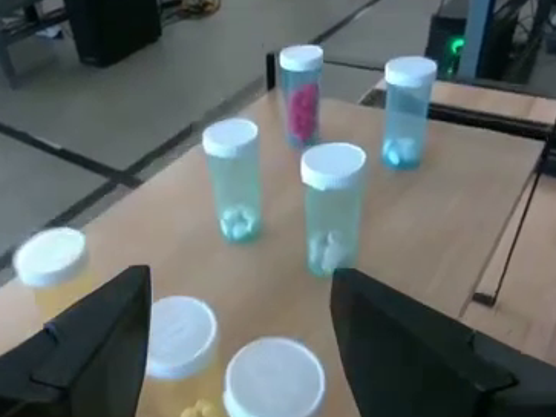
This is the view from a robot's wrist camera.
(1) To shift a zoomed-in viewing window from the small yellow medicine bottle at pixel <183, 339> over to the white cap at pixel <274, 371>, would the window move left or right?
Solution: right
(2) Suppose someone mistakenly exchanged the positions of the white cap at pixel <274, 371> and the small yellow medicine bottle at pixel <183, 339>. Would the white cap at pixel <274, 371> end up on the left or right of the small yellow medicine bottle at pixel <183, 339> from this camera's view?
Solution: left
